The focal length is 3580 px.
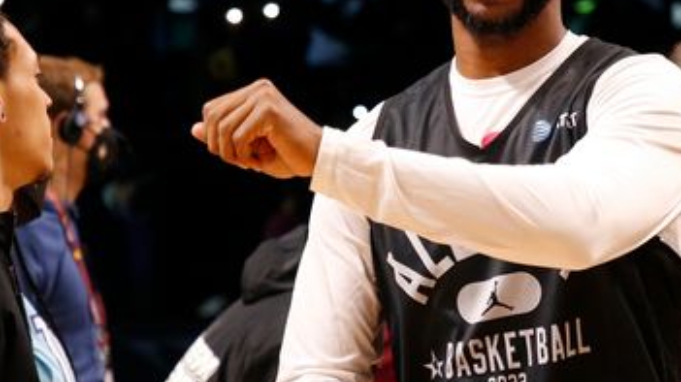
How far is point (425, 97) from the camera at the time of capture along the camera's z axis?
5.92 metres

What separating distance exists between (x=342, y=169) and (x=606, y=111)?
0.73 metres

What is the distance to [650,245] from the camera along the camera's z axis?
17.9 feet

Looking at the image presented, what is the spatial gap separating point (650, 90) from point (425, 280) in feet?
1.59

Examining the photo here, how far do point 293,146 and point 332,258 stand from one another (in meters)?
1.14

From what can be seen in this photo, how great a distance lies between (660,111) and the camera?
5313 millimetres

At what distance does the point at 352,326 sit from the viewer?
19.0 ft

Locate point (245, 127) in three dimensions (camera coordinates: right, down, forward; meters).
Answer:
(-0.12, -0.08, 4.66)

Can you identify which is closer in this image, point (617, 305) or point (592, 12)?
point (617, 305)

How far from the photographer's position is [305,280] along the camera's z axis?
5.94 metres

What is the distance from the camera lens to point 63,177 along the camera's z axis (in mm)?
10561

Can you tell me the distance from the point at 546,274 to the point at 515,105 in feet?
1.26

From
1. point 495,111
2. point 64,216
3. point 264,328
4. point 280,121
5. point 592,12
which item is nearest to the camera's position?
point 280,121

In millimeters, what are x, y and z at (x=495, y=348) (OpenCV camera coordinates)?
(236, 239, 5435)

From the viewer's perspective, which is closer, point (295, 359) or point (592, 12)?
point (295, 359)

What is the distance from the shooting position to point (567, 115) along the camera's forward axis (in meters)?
5.53

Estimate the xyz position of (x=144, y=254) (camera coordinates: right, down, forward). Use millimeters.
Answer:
(-1060, 347, 19382)

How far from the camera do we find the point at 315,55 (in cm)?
2014

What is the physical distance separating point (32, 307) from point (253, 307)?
49 cm

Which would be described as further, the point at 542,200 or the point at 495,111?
the point at 495,111

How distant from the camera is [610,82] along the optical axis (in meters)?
5.50

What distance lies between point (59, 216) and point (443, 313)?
4.34m

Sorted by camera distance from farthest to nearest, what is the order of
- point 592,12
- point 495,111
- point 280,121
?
1. point 592,12
2. point 495,111
3. point 280,121
